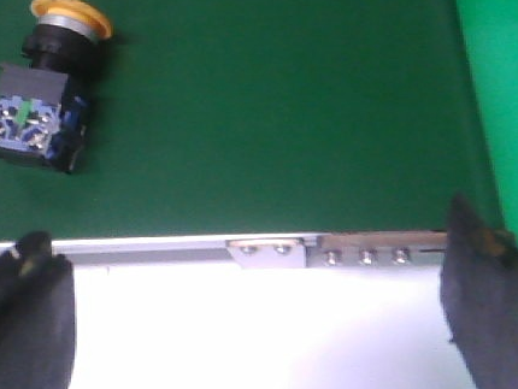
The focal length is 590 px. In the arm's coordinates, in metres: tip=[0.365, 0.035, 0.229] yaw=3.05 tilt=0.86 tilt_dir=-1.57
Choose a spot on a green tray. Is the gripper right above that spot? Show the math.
Green tray: pixel (286, 92)
Where the gripper would land: (300, 369)
Gap right in the picture ~ 0.003 m
Gap up in the picture ~ 0.113 m
Picture right, in the arm's axes = (cos(yaw), sin(yaw)) = (cos(3.05), sin(3.05)) = (-0.996, 0.091)
Picture up, in the arm's axes = (-sin(yaw), cos(yaw)) = (-0.091, -0.996)
Move = gap right * picture right + gap up * picture up = 0.003 * (-0.996, 0.091) + 0.113 * (-0.091, -0.996) = (-0.013, -0.112) m
Goal = tip + move = (0.365, 0.035) + (-0.013, -0.112) = (0.352, -0.077) m
Length of the move = sqrt((-0.013)**2 + (-0.112)**2) = 0.113 m
Lined up (within 0.02 m)? 0.113 >= 0.02, so no
